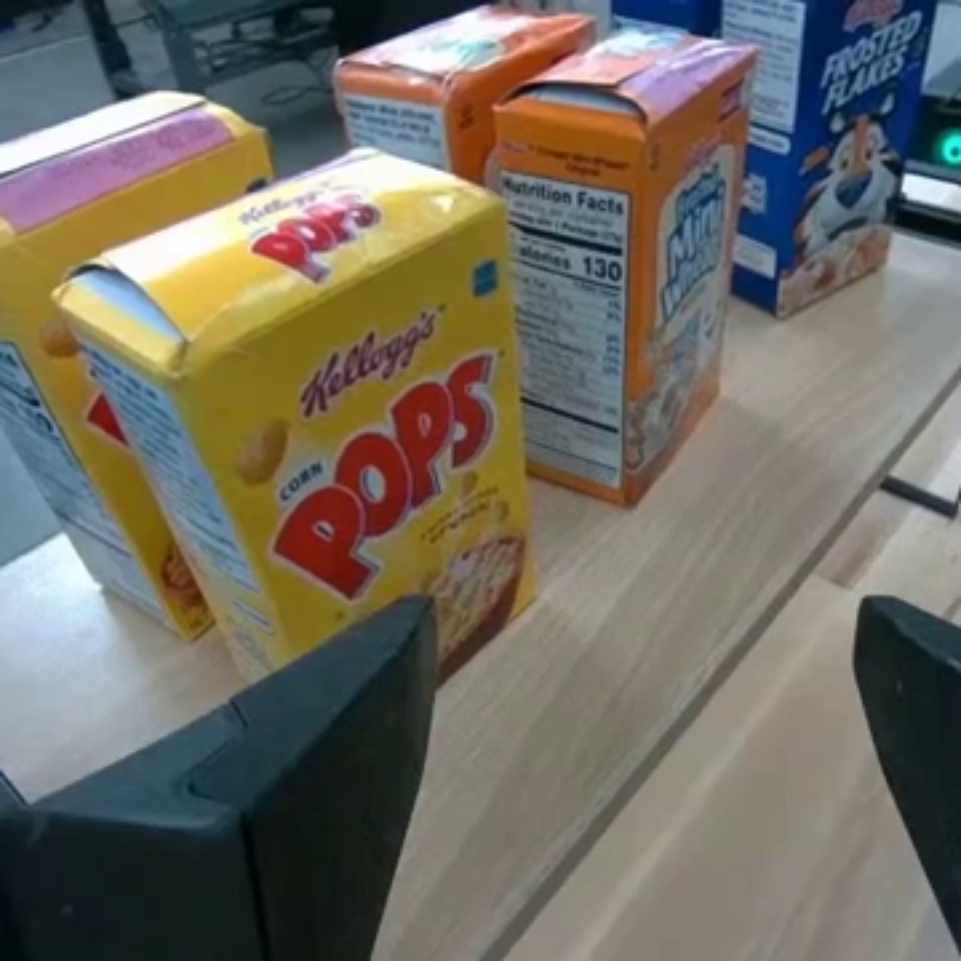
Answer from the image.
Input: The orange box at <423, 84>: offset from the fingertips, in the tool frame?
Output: 5.1 cm to the left, 7.7 cm up, 14.8 cm forward.
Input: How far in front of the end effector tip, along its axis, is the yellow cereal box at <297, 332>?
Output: 4.7 cm.
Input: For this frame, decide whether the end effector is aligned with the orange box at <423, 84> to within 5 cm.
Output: No.
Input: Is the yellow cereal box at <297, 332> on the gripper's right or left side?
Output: Left.
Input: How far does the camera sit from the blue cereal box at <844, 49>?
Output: 29.4 cm.
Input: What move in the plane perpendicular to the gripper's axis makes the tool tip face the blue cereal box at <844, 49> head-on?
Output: 8.0 cm to the right, 9.6 cm up.
